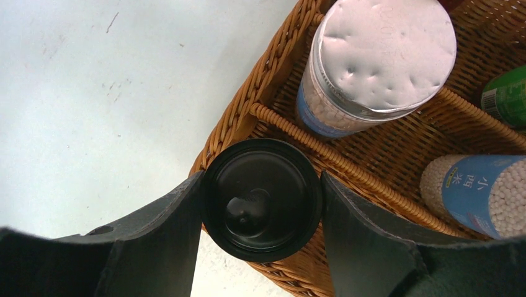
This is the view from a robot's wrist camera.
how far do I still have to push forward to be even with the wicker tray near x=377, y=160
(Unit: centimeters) 7.2 cm.
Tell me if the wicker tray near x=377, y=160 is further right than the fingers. Yes.
